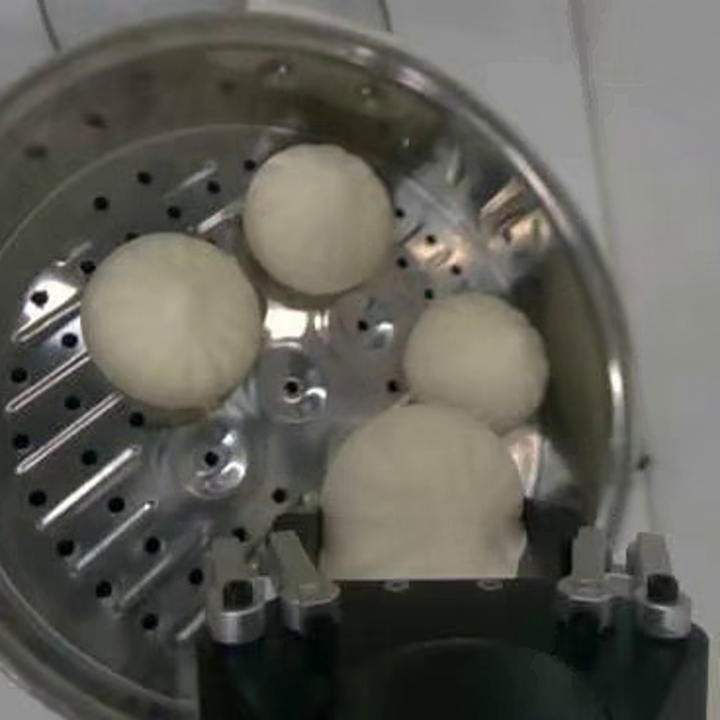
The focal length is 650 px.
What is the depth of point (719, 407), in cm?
50.4
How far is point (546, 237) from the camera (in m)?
0.326
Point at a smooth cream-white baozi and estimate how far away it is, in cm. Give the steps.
Position in the image: (169, 304)
Endpoints: (109, 256), (236, 384)
Span in pixels = √((236 - 109)² + (384 - 256)²) = 180 px
True span ≈ 7.3 cm
Distance = focal length × true span / span in pixels = 650 × 7.3 / 180 = 26.4 cm
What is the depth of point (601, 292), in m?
0.308
